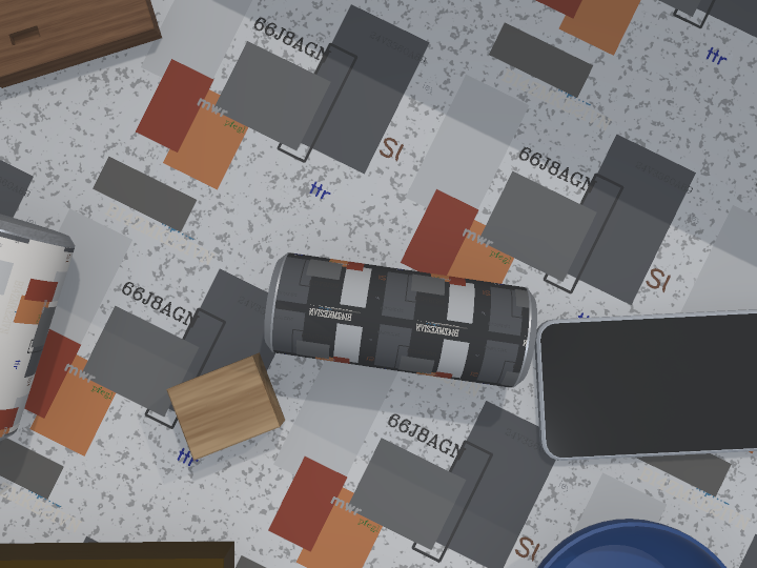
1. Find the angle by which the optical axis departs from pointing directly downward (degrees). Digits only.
1
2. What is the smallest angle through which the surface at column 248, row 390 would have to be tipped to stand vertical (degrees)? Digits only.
90
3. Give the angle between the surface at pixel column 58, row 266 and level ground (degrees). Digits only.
86
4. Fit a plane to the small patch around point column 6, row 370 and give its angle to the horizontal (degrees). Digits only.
65
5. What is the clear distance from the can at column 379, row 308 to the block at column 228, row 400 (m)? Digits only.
0.01
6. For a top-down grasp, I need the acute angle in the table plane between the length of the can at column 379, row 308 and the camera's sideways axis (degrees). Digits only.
8
